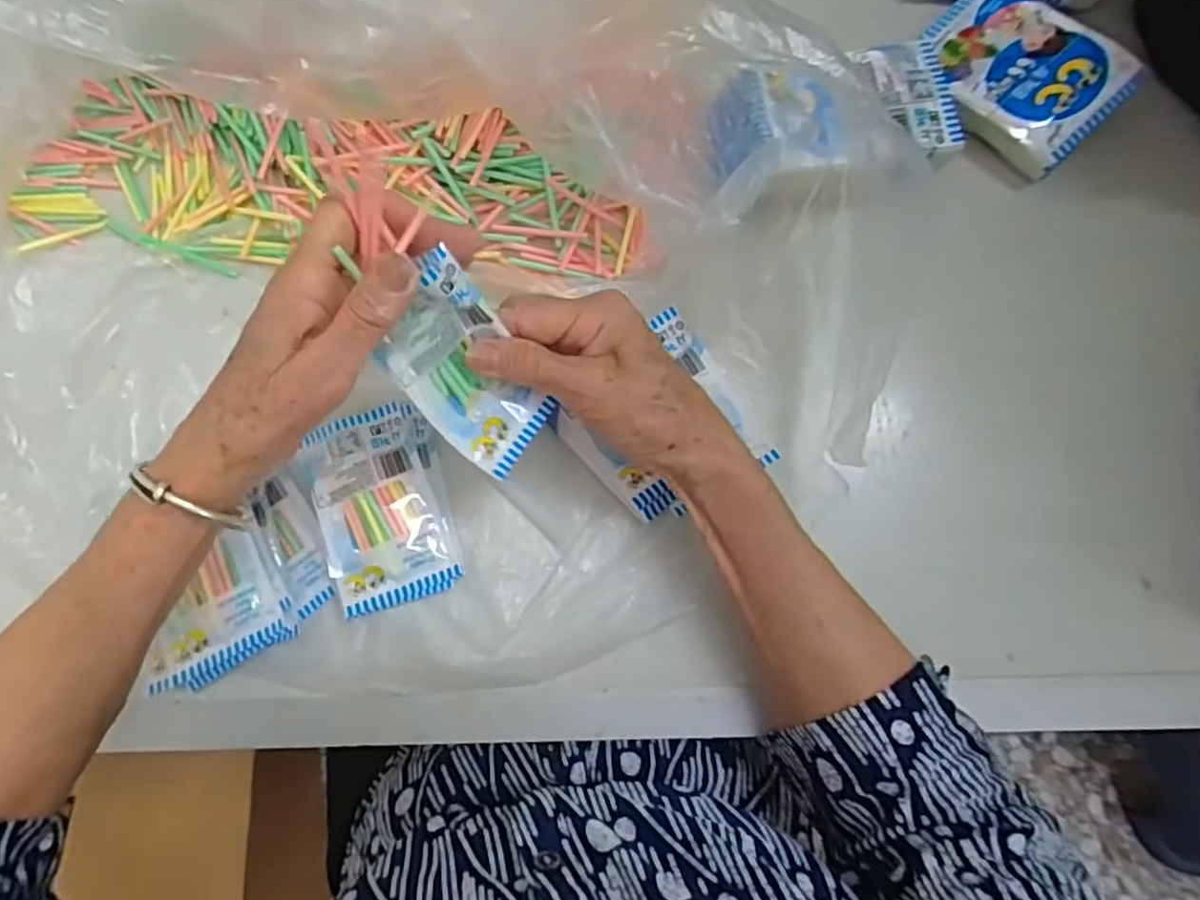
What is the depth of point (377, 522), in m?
0.38
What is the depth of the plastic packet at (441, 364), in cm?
30.9
